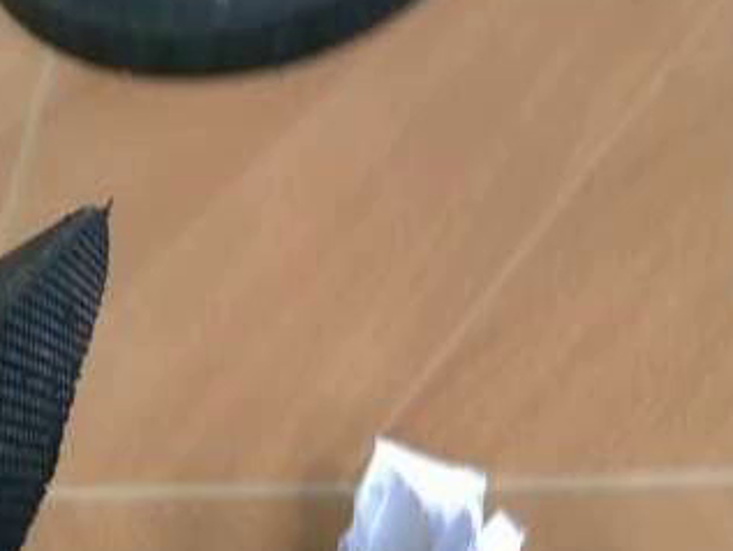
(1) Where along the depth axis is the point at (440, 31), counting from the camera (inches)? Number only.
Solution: 19.0
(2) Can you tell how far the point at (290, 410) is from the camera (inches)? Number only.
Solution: 14.7
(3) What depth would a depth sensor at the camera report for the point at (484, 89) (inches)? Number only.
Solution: 18.1
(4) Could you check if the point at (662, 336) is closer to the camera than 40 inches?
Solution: Yes.
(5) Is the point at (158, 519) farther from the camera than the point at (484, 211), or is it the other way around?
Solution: point at (484, 211)
